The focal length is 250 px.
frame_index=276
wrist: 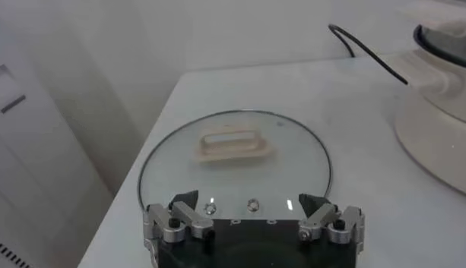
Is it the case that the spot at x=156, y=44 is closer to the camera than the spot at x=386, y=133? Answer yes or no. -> No.
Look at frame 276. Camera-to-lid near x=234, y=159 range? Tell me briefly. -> 38.1 centimetres from the camera.
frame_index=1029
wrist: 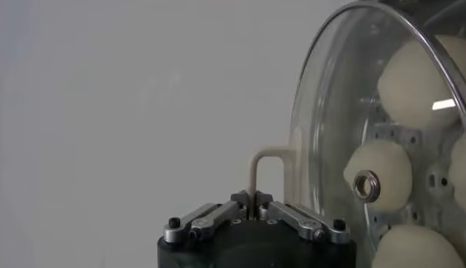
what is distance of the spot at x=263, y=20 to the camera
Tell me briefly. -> About 56.7 centimetres.
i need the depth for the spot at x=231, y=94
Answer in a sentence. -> The spot at x=231, y=94 sits about 55.9 centimetres away.
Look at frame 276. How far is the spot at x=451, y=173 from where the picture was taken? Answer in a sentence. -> It's about 29.3 centimetres away.
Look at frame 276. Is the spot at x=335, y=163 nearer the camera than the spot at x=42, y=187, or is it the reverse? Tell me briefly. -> Looks like the spot at x=335, y=163.
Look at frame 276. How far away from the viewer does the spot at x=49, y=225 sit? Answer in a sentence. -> The spot at x=49, y=225 sits about 57.4 centimetres away.
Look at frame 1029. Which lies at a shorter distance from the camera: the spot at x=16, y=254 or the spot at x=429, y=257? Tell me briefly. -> Should be the spot at x=429, y=257.
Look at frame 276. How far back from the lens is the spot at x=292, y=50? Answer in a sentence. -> That's 64.4 centimetres.
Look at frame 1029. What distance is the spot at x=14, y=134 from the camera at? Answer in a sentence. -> The camera is 54.4 centimetres from the spot at x=14, y=134.
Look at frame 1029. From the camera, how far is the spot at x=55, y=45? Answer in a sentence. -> It's roughly 54.2 centimetres from the lens.
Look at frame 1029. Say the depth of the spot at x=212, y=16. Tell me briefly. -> Roughly 56.1 centimetres.
